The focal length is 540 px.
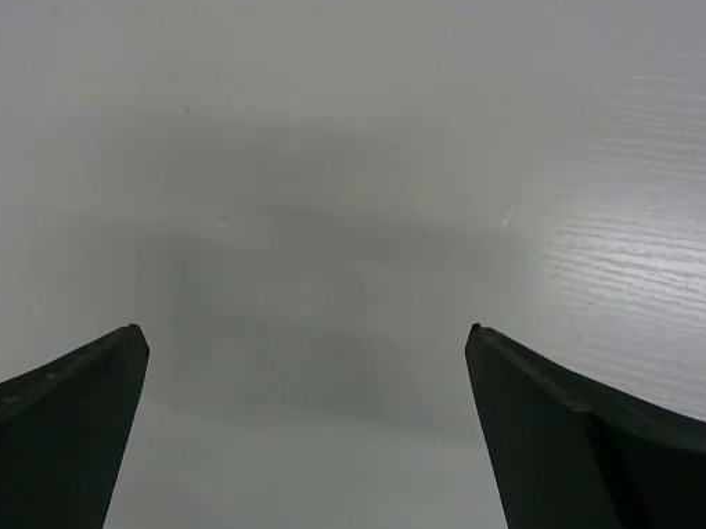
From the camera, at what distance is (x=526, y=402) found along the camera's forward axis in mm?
109

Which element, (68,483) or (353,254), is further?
(353,254)

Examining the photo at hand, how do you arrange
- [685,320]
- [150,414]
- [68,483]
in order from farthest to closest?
1. [150,414]
2. [685,320]
3. [68,483]

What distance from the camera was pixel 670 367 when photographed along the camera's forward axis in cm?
20.7

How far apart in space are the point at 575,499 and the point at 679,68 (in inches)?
6.98

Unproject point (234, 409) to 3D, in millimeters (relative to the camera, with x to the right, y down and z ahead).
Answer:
(-55, 67, 249)

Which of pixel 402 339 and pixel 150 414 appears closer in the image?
pixel 402 339

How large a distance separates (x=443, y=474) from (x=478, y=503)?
1.8 centimetres

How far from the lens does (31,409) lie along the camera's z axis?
90 mm

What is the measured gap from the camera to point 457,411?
22.6cm

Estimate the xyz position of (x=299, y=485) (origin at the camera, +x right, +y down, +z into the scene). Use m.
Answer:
(-0.024, 0.100, 0.244)

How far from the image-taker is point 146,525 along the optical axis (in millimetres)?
264

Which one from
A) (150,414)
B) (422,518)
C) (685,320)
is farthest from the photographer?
(150,414)

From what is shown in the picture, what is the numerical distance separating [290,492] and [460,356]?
0.330 feet

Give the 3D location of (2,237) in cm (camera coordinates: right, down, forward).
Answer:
(-18.4, -1.4, 27.4)

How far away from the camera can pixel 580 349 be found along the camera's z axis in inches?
8.43

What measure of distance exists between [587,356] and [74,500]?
0.601 feet

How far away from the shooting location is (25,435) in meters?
0.089

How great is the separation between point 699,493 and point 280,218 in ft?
0.648

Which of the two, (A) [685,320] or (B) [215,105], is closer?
(A) [685,320]

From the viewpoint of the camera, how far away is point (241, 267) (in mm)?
244

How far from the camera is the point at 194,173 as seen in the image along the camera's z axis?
24.7cm

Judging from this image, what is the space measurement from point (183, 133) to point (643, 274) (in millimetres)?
202
